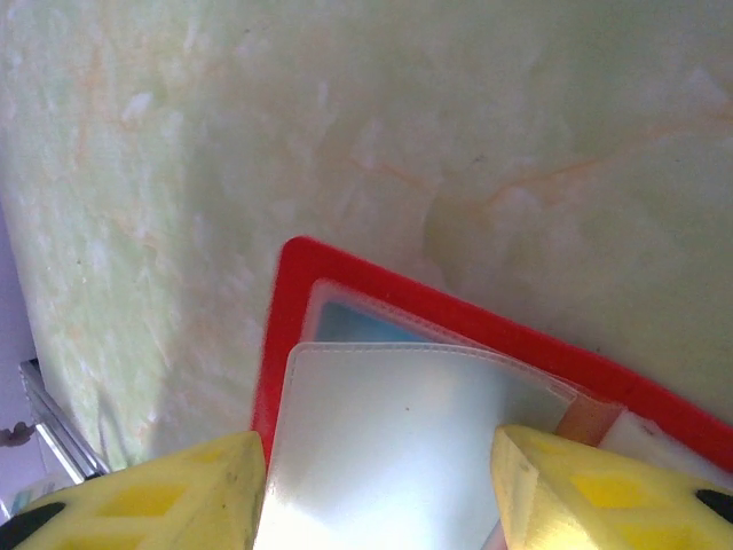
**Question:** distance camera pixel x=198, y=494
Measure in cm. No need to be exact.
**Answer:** 7 centimeters.

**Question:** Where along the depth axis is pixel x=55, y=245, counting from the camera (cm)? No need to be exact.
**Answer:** 31 centimeters.

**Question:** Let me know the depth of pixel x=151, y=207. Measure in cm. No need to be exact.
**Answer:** 20 centimeters.

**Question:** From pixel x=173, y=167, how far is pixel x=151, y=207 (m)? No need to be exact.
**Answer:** 0.03 meters.

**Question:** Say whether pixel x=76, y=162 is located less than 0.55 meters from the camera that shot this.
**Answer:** Yes.

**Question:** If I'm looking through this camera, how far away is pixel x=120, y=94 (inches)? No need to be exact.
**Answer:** 8 inches.

